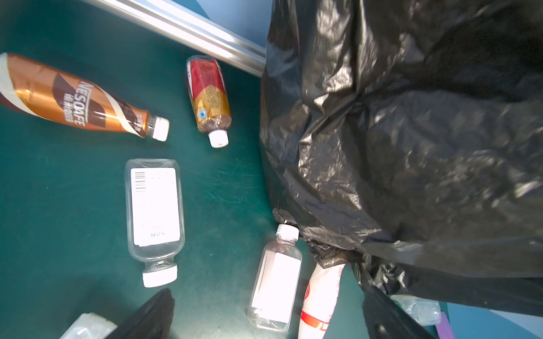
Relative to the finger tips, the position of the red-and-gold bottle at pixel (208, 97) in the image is higher.
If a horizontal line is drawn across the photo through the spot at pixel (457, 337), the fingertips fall above it.
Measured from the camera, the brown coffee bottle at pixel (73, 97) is 21.9 cm away.
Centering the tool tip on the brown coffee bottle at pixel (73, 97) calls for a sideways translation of 22.1 cm left.
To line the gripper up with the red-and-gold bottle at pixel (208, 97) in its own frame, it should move 9.0 cm left and 6.7 cm up.
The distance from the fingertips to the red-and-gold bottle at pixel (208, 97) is 28.7 cm.
